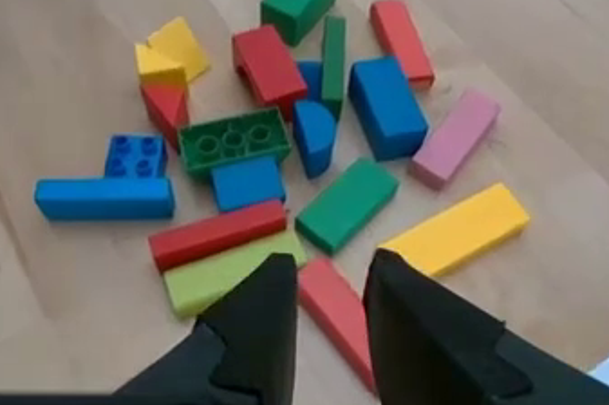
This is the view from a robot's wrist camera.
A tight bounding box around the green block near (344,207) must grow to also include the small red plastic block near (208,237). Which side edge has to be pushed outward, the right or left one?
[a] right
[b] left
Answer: b
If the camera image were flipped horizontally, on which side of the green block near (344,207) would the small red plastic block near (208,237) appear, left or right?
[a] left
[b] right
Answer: b
